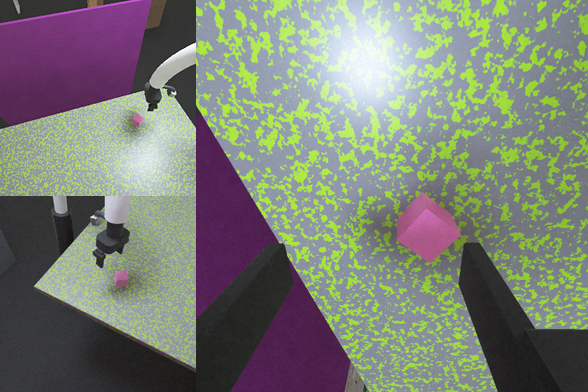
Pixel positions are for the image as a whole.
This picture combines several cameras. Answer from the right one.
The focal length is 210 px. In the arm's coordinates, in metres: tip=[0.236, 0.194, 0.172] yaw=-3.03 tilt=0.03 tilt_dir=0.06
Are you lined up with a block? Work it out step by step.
Block: pixel (426, 228)
Where the gripper would land: (388, 183)
Offset right in the image ~ 0.033 m
Offset up in the image ~ -0.028 m
Image right, in the arm's axes = (cos(yaw), sin(yaw)) = (cos(-3.03), sin(-3.03)) = (-0.994, -0.111)
Image up, in the arm's axes = (-sin(yaw), cos(yaw)) = (0.111, -0.994)
Move = offset right * image right + offset up * image up = 0.033 * (-0.994, -0.111) + (-0.028) * (0.111, -0.994) = (-0.036, 0.024) m
Target = tip + move = (0.236, 0.194) + (-0.036, 0.024) = (0.200, 0.218) m
Length of the move = sqrt((-0.036)**2 + 0.024**2) = 0.043 m
Lined up (within 0.02 m)? 0.043 >= 0.02, so no
